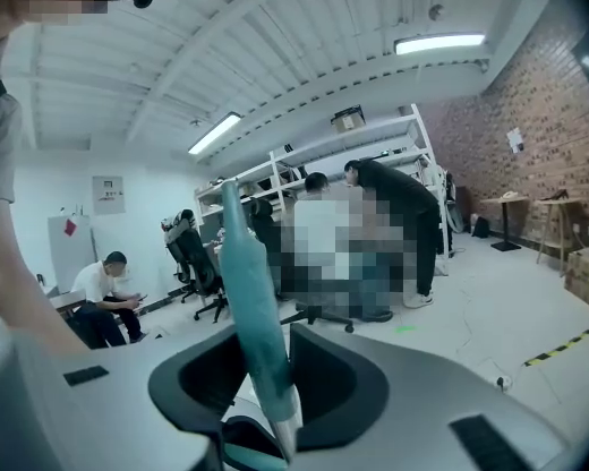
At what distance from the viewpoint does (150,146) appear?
2176 mm

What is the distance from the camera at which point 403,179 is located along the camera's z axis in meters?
1.181

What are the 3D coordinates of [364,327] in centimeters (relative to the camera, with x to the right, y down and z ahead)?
(56.3, 71.9, 122.9)

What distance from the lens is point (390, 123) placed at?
66.26 inches

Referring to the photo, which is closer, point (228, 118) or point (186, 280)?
point (228, 118)

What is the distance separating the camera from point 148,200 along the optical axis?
7.105ft

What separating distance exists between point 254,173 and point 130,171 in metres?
2.034

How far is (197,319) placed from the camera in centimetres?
170.5

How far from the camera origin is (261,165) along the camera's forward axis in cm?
243.6

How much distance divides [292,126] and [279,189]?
1336 mm

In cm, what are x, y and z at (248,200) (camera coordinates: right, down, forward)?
(-72.1, -55.3, 261.1)

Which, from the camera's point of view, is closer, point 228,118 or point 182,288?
point 228,118

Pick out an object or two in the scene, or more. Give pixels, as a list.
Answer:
- slim teal handle (252, 300)

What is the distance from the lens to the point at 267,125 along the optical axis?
285.7 centimetres

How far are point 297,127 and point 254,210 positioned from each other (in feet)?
7.308

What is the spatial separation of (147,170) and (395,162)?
3725 millimetres

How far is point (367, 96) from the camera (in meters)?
2.162

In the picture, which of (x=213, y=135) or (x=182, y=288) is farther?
(x=182, y=288)
